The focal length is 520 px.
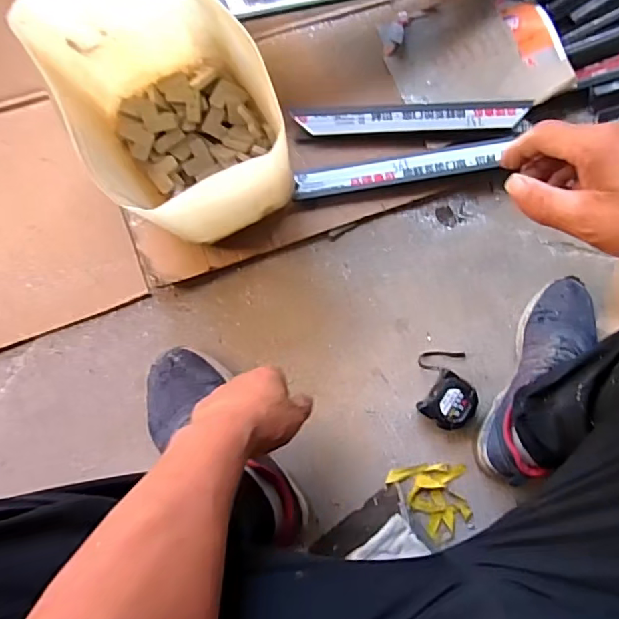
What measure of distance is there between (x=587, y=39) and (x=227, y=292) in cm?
62.6

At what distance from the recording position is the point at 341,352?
28.37 inches

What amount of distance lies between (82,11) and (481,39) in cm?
48.8

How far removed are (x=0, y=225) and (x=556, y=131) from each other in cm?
68.3

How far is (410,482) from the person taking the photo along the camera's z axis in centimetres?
71.4

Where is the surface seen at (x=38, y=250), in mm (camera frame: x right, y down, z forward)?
(-323, -82, 730)

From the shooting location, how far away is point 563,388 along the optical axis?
539mm

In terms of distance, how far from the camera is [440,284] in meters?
0.710

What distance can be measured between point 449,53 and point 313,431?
1.837 ft

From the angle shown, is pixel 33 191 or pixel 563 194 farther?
pixel 33 191

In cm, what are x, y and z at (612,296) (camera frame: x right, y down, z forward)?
(42.9, -1.8, 66.0)

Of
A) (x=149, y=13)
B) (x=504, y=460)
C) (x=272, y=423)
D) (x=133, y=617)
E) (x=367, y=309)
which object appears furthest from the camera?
(x=367, y=309)

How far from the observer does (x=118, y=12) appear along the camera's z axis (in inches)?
21.91

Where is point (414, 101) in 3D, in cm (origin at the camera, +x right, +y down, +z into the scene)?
(15.5, -30.2, 70.4)

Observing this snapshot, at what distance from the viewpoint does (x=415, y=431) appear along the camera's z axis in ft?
2.342

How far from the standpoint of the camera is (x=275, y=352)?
0.721m

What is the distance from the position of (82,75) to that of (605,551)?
694 mm

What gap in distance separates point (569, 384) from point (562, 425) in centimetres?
4.4

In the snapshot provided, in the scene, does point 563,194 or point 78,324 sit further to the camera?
point 78,324

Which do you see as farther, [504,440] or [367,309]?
[367,309]

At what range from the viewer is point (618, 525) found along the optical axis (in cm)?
37.1

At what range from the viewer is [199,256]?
2.332 ft

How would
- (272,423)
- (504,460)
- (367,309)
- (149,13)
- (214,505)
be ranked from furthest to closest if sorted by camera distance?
(367,309)
(504,460)
(149,13)
(272,423)
(214,505)
